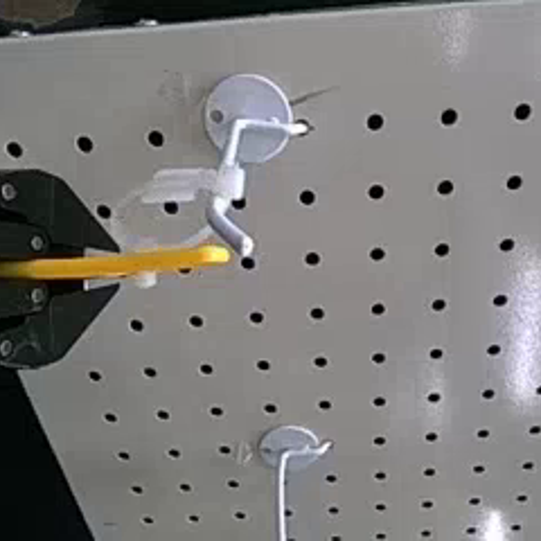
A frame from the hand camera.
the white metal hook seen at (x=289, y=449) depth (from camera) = 10.6 in
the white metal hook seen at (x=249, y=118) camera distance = 7.3 in
